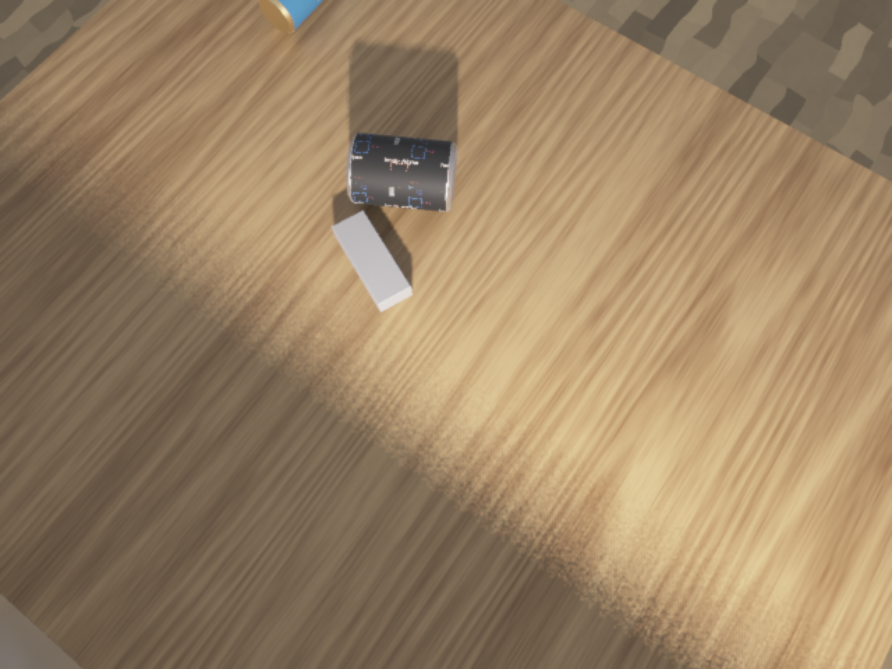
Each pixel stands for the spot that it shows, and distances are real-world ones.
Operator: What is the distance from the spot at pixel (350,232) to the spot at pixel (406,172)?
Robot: 0.09 metres.
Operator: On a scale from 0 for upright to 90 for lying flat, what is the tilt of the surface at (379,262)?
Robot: 90°.
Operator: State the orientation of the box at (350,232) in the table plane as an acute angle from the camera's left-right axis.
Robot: 59°.
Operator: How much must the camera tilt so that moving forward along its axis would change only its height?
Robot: 18°.
